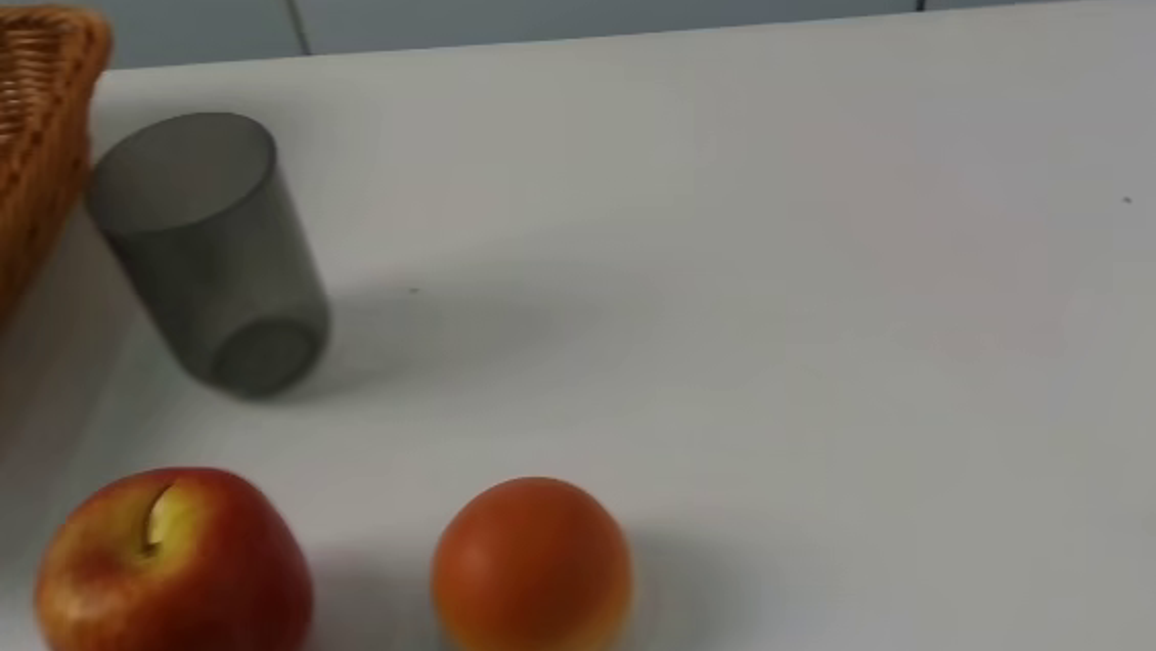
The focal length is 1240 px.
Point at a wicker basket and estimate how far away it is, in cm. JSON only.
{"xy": [52, 46], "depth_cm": 59.5}
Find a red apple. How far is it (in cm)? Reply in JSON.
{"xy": [174, 582], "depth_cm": 37.3}
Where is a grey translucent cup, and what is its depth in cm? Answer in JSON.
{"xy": [189, 199], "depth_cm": 50.0}
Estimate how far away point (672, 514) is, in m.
0.46
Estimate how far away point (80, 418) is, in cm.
51.4
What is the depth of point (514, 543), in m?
0.39
